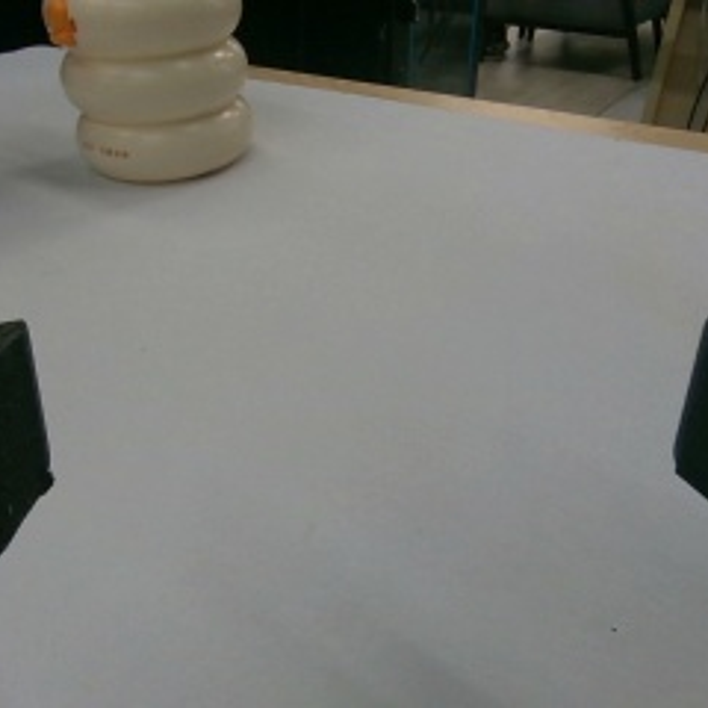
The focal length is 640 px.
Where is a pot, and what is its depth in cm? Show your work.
Position in the image: (151, 89)
Opposite edges: (66, 91), (243, 91)
Apparent size = 243 − 66 = 177 px
True size ≈ 9.3 cm
Distance from the camera = focal length × true size ÷ apparent size = 640 × 9.3 ÷ 177 = 33.6 cm
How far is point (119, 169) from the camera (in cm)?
35.1
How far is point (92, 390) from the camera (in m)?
0.217
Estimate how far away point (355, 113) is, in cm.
45.2
